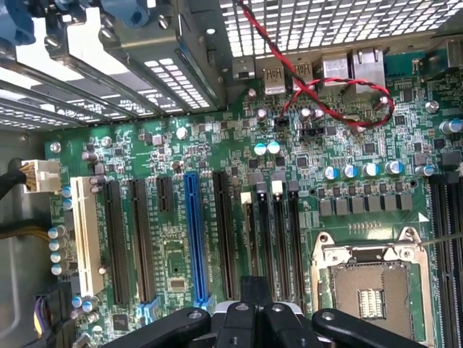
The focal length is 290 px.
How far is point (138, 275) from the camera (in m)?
0.205
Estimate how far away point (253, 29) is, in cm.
13.5
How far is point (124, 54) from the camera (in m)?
0.104
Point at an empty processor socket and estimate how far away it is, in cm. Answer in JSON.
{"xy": [372, 290], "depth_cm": 19.3}
